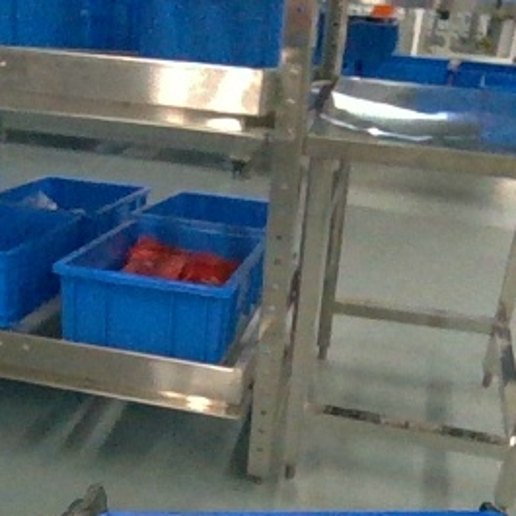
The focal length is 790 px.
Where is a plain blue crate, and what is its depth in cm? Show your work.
Pixel: (113, 308)
Edges: (56, 269), (252, 300)
Span in pixels = sqrt((252 - 56)^2 + (300 - 269)^2) = 198 px
Physical span ≈ 39.5 cm
Distance from the camera = focal length * physical span / span in pixels = 790 * 39.5 / 198 = 157.6 cm
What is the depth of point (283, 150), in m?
1.382
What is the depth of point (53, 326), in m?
1.684
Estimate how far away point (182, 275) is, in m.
1.810
